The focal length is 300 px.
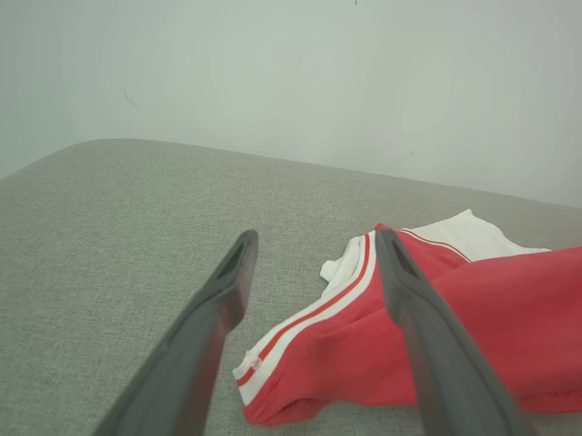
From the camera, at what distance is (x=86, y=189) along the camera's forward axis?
0.317 m

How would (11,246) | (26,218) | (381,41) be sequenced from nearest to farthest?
(11,246) < (26,218) < (381,41)

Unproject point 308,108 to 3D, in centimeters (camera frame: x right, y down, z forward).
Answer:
(3.6, -21.7, 58.4)

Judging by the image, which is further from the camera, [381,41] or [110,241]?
[381,41]

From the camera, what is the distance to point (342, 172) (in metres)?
0.440

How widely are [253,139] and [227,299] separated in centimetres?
57.3

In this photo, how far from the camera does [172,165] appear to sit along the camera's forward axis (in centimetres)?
38.6

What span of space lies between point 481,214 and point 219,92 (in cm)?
50.1

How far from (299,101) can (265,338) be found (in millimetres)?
501

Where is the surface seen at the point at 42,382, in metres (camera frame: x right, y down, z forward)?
(-0.139, 0.092, 0.161)

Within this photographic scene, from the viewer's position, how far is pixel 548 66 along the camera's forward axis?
52.2 centimetres

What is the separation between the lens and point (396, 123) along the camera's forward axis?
0.590 metres

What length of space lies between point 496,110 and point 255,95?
48.6cm

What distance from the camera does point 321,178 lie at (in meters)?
0.403

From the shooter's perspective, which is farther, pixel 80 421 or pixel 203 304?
pixel 80 421

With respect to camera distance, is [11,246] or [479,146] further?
[479,146]

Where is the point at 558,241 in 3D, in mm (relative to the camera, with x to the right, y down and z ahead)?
(340, 30, 339)

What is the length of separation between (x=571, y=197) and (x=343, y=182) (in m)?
0.655

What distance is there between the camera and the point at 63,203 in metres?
0.291

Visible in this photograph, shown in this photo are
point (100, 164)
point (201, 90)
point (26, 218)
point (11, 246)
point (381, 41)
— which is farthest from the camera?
point (201, 90)

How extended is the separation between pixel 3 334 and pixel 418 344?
0.785ft

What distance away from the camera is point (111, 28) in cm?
53.5

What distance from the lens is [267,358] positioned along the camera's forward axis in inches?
6.55
